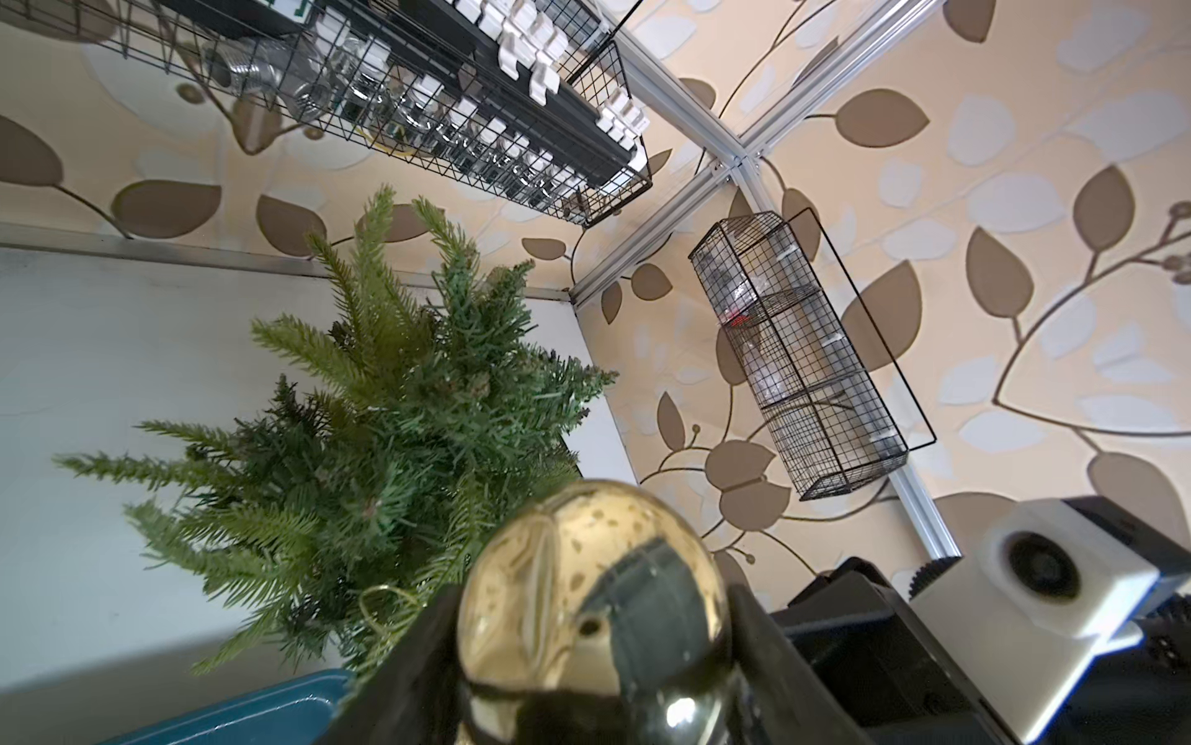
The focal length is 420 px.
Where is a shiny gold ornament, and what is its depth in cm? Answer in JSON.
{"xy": [593, 611], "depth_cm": 6.6}
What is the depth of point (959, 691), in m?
0.152
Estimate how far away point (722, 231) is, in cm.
55.3
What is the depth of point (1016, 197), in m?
0.500
